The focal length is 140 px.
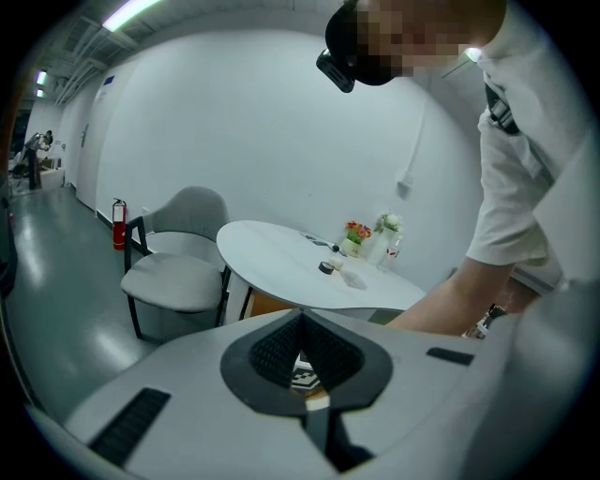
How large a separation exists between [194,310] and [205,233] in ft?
1.507

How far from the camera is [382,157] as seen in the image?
746mm

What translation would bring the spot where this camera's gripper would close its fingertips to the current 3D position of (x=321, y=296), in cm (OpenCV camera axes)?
(4.2, 8.2, 20.3)

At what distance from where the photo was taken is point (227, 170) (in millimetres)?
765

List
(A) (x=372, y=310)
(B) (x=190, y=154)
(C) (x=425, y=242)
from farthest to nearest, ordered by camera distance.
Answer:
(C) (x=425, y=242) → (B) (x=190, y=154) → (A) (x=372, y=310)

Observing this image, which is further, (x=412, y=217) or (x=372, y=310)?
(x=412, y=217)

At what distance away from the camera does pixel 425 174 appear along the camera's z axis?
760 millimetres

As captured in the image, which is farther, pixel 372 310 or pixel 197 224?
pixel 197 224

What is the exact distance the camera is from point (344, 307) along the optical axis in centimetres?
30.4

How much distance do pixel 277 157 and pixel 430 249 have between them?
4.366 feet

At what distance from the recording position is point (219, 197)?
2.428ft

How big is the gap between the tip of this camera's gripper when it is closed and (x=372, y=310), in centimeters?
35.1

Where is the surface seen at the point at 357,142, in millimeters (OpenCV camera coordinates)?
(353, -587, 725)

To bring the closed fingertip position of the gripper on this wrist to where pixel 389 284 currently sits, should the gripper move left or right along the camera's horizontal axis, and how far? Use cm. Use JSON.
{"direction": "right", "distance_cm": 42.6}

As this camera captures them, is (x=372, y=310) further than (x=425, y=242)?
No

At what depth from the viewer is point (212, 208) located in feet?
2.341

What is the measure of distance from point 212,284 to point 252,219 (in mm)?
437

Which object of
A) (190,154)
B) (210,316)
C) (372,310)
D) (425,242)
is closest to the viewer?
(372,310)

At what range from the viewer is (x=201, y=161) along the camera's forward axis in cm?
74.7

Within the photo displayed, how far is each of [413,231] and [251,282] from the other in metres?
1.112

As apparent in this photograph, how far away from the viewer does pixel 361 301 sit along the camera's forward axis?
14.16 inches

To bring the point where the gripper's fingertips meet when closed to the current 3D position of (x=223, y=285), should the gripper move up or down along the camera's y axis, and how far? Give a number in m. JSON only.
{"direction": "down", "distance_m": 0.176}

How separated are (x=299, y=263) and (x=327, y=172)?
1.975 ft

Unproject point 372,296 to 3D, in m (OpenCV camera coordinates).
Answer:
(0.238, 0.189, 0.411)

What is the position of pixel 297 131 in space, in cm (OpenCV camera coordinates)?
(-1.0, -62.8, 71.3)

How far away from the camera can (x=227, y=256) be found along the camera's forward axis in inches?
12.01

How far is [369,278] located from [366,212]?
1.474 feet
